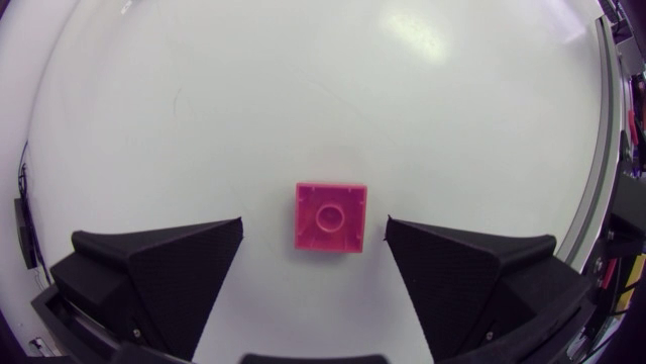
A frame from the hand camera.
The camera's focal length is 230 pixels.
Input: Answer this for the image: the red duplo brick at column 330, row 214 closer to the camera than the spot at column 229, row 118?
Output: yes
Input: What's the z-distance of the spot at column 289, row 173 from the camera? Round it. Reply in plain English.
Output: Looking through the camera, the spot at column 289, row 173 is about 5in away.
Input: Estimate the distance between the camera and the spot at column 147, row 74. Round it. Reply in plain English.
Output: The range from the camera to the spot at column 147, row 74 is 6in.
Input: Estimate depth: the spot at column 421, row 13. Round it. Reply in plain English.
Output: The depth of the spot at column 421, row 13 is 5in.
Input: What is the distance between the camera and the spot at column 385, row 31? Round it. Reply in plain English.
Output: The spot at column 385, row 31 has a depth from the camera of 5in.
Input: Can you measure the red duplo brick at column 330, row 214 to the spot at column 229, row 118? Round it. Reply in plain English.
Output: The real-world distance between the red duplo brick at column 330, row 214 and the spot at column 229, row 118 is approximately 3in.
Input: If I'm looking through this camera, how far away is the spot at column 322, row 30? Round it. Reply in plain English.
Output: The z-distance from the camera to the spot at column 322, row 30 is 5in.
